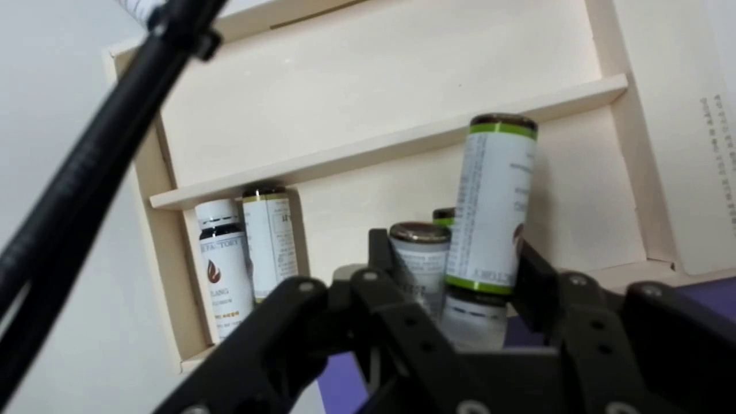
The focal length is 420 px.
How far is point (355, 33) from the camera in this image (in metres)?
0.231

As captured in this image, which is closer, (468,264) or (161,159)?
(468,264)

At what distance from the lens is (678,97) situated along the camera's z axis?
185mm

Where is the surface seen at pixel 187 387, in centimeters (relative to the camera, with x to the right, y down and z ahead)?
(-3.5, 3.5, 8.2)

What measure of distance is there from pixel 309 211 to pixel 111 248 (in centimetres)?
12.7

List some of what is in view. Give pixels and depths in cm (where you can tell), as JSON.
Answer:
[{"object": "loose bottle", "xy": [139, 8]}, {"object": "dark-ended bottle", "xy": [269, 248], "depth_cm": 21.6}, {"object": "divider", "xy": [397, 143], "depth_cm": 21.5}, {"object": "white-capped bottle", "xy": [225, 282], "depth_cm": 21.9}]

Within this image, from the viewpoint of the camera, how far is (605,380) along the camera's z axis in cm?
7.6

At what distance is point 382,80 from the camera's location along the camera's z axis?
0.751 ft

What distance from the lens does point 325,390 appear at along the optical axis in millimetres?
239

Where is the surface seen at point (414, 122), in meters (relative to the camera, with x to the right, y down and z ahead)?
(0.024, -0.047, 0.226)

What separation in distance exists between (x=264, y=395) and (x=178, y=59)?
0.071m

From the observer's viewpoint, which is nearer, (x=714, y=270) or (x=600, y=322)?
(x=600, y=322)

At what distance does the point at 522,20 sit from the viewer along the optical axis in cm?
21.7

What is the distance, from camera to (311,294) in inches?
4.51

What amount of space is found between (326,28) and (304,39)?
0.014 metres

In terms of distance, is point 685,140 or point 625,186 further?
point 625,186

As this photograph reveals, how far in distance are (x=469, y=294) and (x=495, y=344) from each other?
0.019m

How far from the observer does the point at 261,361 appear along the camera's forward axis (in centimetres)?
8.9
